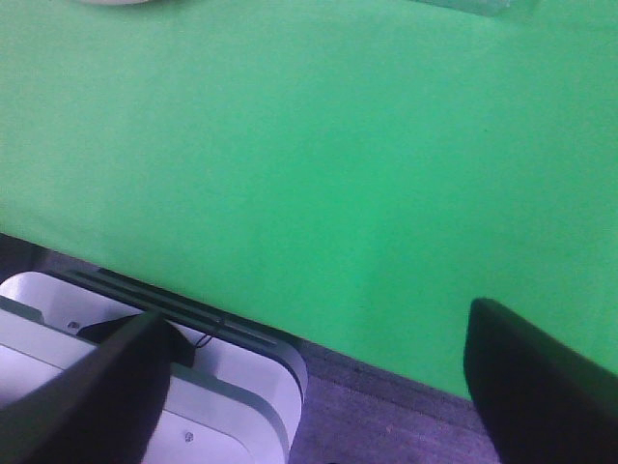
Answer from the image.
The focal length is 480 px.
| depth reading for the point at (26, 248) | 13.9 in |
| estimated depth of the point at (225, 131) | 12.8 in |
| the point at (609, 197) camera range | 11.7 in |
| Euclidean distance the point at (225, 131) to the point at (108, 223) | 4.0 in |
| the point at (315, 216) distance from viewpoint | 12.5 in |
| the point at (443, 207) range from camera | 12.1 in |
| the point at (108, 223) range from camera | 13.0 in |
